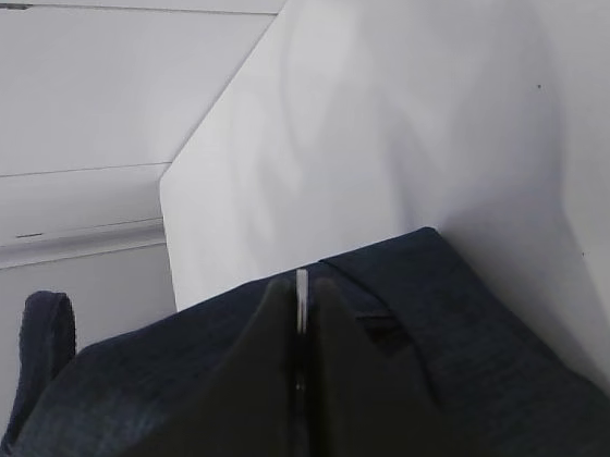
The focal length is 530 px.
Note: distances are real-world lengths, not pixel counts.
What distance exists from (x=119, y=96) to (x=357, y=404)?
47.7 cm

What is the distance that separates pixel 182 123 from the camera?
0.60 meters

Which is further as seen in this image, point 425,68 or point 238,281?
point 238,281

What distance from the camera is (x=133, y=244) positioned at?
1125 millimetres

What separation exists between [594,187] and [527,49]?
60 mm

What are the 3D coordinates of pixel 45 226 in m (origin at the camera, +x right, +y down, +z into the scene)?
(-0.465, -0.003, 0.964)

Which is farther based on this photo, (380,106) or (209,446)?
(380,106)

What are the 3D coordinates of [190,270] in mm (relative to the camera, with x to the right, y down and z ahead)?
(-158, 58, 740)

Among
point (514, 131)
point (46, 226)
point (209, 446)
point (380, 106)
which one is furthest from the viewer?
point (46, 226)

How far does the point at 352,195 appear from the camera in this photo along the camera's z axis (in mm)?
339

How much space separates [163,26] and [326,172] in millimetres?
162

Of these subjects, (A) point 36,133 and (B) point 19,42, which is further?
(A) point 36,133

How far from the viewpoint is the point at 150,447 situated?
64mm

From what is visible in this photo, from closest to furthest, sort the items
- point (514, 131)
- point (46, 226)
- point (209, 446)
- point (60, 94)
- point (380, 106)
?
point (209, 446) < point (514, 131) < point (380, 106) < point (60, 94) < point (46, 226)

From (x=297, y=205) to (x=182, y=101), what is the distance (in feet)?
0.67

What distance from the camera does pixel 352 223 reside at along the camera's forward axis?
34.4 centimetres

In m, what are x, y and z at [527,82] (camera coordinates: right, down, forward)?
(0.088, -0.058, 0.211)

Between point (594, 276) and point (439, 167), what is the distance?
90mm

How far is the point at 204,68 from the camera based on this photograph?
0.47 m

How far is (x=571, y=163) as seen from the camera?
20.0 cm

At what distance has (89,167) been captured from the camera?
69.2 cm

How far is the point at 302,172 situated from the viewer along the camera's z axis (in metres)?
0.40

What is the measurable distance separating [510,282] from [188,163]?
51.1 centimetres
